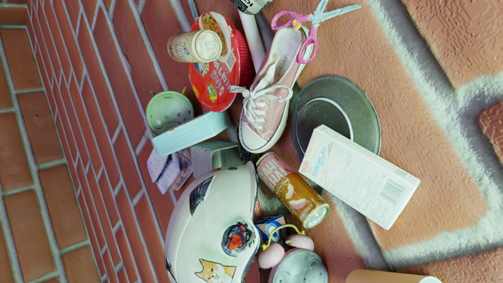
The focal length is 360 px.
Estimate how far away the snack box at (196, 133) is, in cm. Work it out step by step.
Opposite edges: (155, 148), (228, 116)
True size: about 17.9 cm
Size in pixels = sqrt((228 - 155)^2 + (148 - 116)^2) = 80 px
Distance = focal length * true size / size in pixels = 360 * 17.9 / 80 = 80.5 cm
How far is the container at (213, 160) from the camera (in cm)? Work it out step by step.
Opposite edges: (191, 162), (239, 148)
True size: about 10.9 cm
Size in pixels = sqrt((239 - 191)^2 + (162 - 148)^2) = 50 px
Distance = focal length * true size / size in pixels = 360 * 10.9 / 50 = 78.5 cm
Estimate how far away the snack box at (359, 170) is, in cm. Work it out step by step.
Opposite edges: (307, 147), (406, 206)
True size: about 16.6 cm
Size in pixels = sqrt((406 - 307)^2 + (206 - 147)^2) = 115 px
Distance = focal length * true size / size in pixels = 360 * 16.6 / 115 = 52.0 cm
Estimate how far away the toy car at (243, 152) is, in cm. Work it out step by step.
Opposite edges: (236, 122), (258, 159)
True size: about 8.8 cm
Size in pixels = sqrt((258 - 236)^2 + (159 - 122)^2) = 43 px
Distance = focal length * true size / size in pixels = 360 * 8.8 / 43 = 73.7 cm
